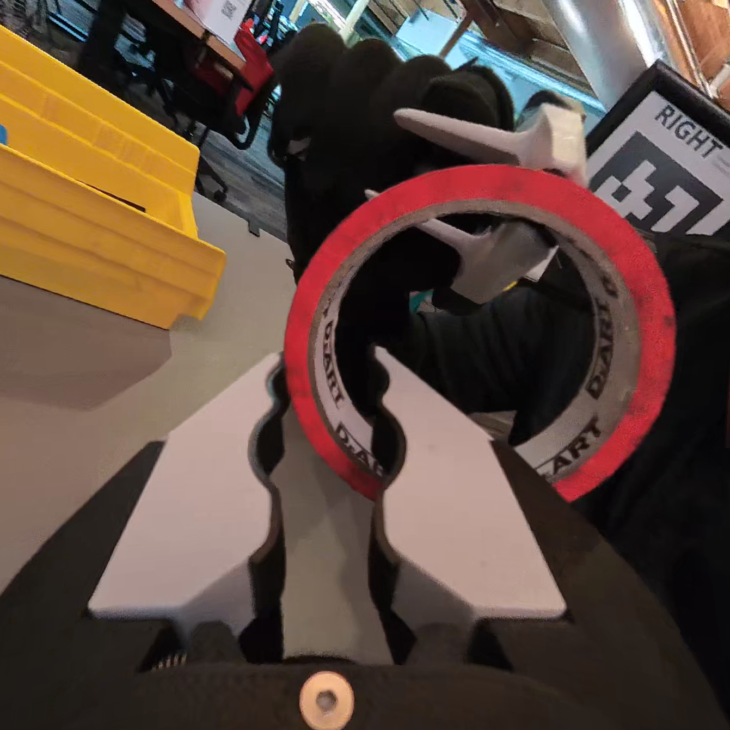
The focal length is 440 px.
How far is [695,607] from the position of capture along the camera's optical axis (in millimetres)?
312

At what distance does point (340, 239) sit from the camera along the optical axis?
0.110 meters

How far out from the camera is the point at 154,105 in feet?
9.416

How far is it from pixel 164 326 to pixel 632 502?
1.398 ft

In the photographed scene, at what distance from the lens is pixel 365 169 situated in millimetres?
194

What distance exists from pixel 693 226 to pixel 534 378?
0.432m

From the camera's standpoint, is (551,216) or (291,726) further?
(551,216)

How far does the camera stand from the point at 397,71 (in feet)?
0.605

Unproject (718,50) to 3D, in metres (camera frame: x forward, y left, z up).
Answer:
(4.587, -3.230, 2.864)

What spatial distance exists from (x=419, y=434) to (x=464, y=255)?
0.248 feet

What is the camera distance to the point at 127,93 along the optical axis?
102.06 inches

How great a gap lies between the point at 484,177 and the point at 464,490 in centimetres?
6.8

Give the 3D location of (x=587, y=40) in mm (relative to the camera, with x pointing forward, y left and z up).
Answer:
(4401, -1979, 2897)

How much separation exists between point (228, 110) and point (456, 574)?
249.3 cm

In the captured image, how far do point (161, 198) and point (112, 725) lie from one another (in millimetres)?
544

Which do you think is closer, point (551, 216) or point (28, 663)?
point (28, 663)

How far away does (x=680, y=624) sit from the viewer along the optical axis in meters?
0.316

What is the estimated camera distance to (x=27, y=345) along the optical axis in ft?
0.936

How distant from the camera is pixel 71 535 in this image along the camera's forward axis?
0.220ft

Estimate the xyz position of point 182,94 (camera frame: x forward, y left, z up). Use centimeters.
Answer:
(208.8, 86.2, 124.5)
